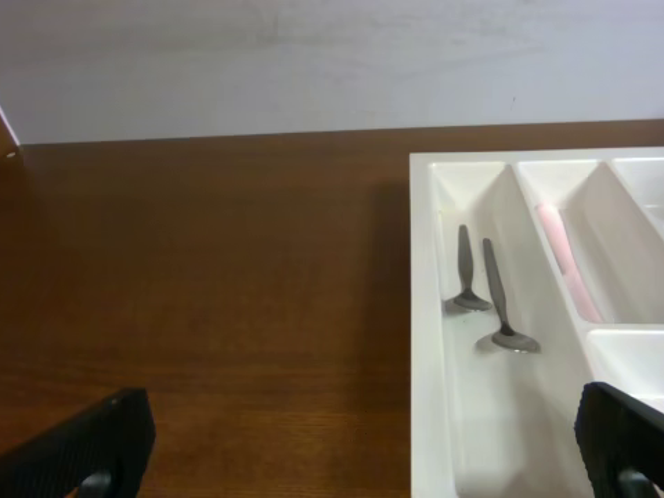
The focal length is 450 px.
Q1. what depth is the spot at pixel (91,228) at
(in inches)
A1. 18.7 inches

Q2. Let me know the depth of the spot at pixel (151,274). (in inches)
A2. 15.8 inches

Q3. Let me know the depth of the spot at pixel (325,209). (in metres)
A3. 0.454 metres

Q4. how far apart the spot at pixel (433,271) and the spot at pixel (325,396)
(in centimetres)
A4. 10.4 centimetres

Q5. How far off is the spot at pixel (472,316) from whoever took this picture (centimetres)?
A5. 31.6 centimetres

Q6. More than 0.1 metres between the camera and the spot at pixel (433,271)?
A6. Yes

